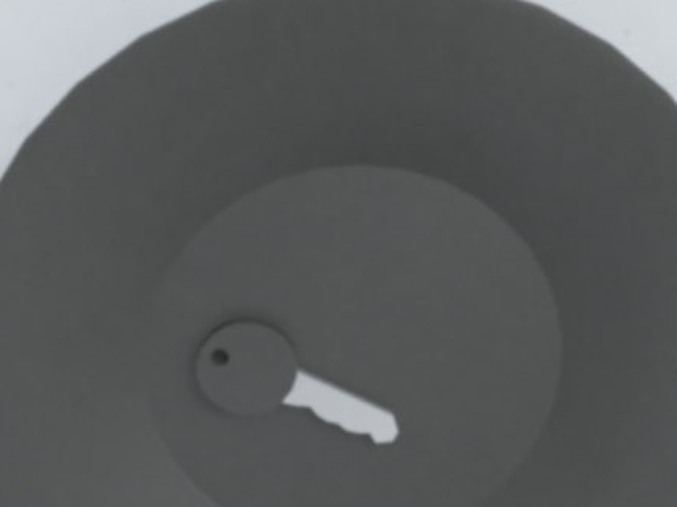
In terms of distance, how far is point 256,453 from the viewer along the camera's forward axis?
0.18 m

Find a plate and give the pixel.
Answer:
(402, 276)

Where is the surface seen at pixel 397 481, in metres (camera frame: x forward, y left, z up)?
(0.185, -0.014, -0.054)

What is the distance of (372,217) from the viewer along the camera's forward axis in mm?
165

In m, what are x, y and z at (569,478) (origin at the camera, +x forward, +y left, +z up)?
(0.183, -0.053, -0.052)

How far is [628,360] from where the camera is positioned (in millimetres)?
173

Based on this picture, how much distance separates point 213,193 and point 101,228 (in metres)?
0.02

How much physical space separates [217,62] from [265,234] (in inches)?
1.50

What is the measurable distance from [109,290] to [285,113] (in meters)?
0.05

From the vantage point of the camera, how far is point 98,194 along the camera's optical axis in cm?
15.1

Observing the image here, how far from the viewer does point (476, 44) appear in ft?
0.47

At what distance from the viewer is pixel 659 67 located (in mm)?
164

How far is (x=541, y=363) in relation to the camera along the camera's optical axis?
178mm

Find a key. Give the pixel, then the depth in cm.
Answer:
(278, 379), 17.2 cm

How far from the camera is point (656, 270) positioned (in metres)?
0.16
